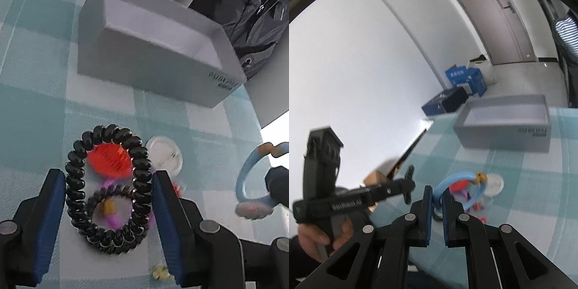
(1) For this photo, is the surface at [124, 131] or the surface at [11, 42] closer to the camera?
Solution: surface at [124, 131]
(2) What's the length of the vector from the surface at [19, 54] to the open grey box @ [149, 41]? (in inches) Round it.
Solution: 5
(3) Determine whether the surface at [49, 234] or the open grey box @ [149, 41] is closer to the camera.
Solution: surface at [49, 234]
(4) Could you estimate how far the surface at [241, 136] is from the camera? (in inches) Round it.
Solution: 14
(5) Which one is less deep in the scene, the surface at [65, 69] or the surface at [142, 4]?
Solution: surface at [65, 69]
